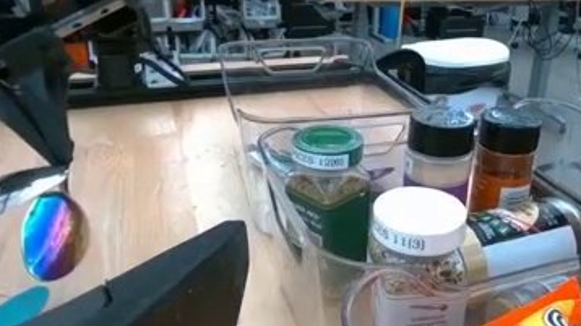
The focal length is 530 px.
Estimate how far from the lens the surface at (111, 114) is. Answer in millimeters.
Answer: Estimated at 698 millimeters.
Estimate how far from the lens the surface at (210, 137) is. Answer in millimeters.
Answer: Estimated at 624 millimeters.
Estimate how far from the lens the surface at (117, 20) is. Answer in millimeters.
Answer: Estimated at 378 millimeters.
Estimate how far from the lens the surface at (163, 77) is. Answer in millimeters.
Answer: Estimated at 767 millimeters.
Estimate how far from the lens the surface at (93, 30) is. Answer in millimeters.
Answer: Estimated at 370 millimeters.
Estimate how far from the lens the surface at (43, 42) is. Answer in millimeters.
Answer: Estimated at 341 millimeters.
